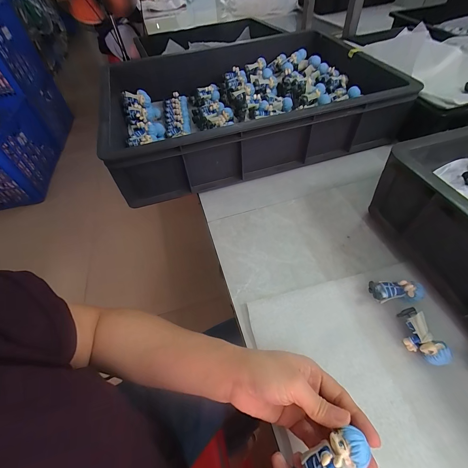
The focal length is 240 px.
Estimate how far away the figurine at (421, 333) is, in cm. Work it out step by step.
Opposite edges: (401, 311), (442, 365)
Actual size ≈ 8.0 cm
Size in the image = √((442 - 401)² + (365 - 311)²) = 68 px
Distance = focal length × actual size / size in the image = 240 × 8.0 / 68 = 28.2 cm
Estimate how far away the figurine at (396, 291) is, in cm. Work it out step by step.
Opposite edges: (369, 292), (424, 290)
Actual size ≈ 7.2 cm
Size in the image = √((424 - 369)² + (292 - 290)²) = 55 px
Distance = focal length × actual size / size in the image = 240 × 7.2 / 55 = 31.4 cm
